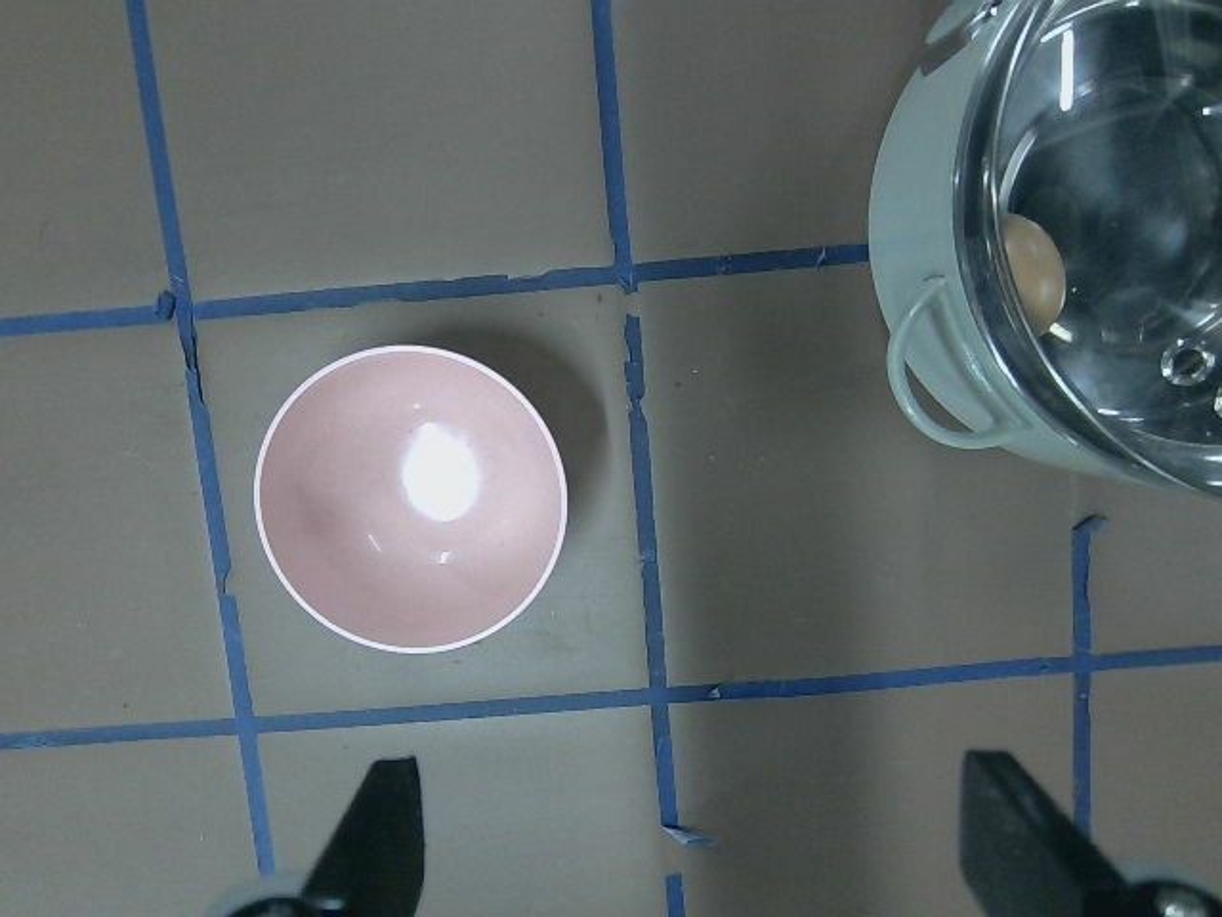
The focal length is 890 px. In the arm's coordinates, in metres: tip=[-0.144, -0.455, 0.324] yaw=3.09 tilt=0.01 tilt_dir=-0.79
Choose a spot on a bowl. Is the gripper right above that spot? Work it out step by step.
Bowl: pixel (413, 495)
Spot straight below the gripper: (648, 503)
Gap right in the picture ~ -0.129 m
Gap up in the picture ~ 0.007 m
Picture right, in the arm's axes = (cos(yaw), sin(yaw)) = (cos(3.09), sin(3.09)) = (-0.999, 0.052)
Picture up, in the arm's axes = (-sin(yaw), cos(yaw)) = (-0.052, -0.999)
Move = gap right * picture right + gap up * picture up = -0.129 * (-0.999, 0.052) + 0.007 * (-0.052, -0.999) = (0.129, -0.014) m
New position = tip + move = (-0.144, -0.455) + (0.129, -0.014) = (-0.015, -0.469) m
Distance to move = sqrt(0.129**2 + (-0.014)**2) = 0.130 m
Lined up (within 0.02 m)? 0.130 >= 0.02, so no
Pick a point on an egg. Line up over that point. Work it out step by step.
Egg: pixel (1037, 266)
Spot straight below the gripper: (648, 503)
Gap right in the picture ~ 0.168 m
Gap up in the picture ~ 0.115 m
Picture right, in the arm's axes = (cos(yaw), sin(yaw)) = (cos(3.09), sin(3.09)) = (-0.999, 0.052)
Picture up, in the arm's axes = (-sin(yaw), cos(yaw)) = (-0.052, -0.999)
Move = gap right * picture right + gap up * picture up = 0.168 * (-0.999, 0.052) + 0.115 * (-0.052, -0.999) = (-0.174, -0.106) m
New position = tip + move = (-0.144, -0.455) + (-0.174, -0.106) = (-0.318, -0.561) m
Distance to move = sqrt((-0.174)**2 + (-0.106)**2) = 0.204 m
Lined up to begin with (within 0.02 m)? 0.204 >= 0.02, so no
